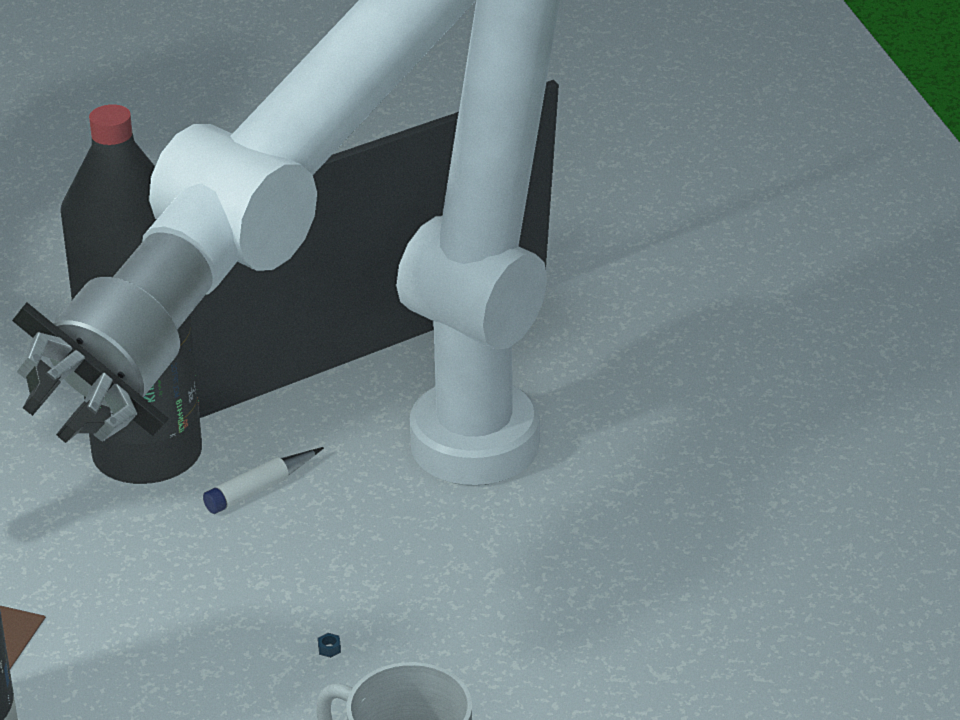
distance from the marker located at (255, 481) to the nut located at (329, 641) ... 0.6ft
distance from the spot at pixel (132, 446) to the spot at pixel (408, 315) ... 0.9ft
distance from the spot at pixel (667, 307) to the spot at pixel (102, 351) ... 2.3ft
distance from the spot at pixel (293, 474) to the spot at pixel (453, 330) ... 0.6ft
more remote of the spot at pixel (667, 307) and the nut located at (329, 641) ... the spot at pixel (667, 307)
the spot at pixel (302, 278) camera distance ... 7.0ft
